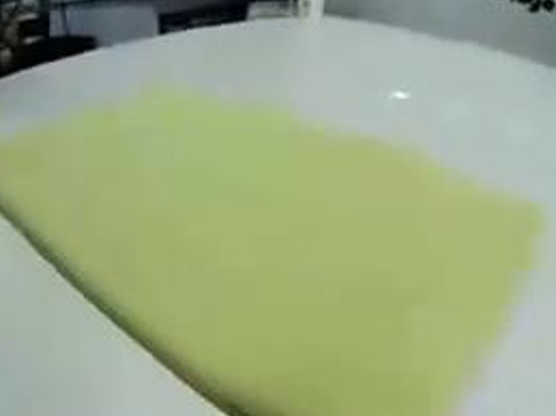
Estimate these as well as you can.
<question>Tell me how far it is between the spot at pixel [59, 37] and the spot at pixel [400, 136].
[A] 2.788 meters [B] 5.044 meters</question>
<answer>[A] 2.788 meters</answer>
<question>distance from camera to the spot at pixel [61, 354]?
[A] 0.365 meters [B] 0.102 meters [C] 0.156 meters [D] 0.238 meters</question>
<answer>[C] 0.156 meters</answer>
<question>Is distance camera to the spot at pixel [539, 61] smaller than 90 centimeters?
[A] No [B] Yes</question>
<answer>[A] No</answer>
